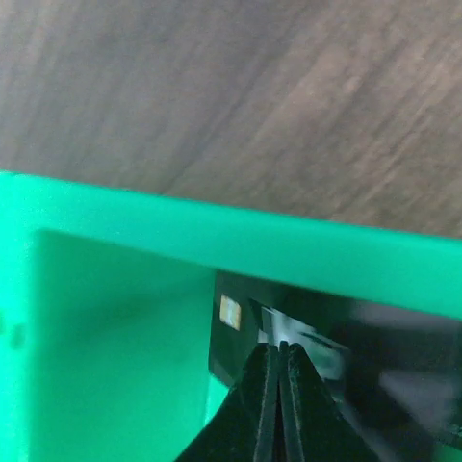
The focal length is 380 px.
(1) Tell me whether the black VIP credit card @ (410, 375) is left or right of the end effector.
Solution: right
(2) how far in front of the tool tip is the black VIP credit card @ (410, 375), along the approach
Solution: 1.0 centimetres
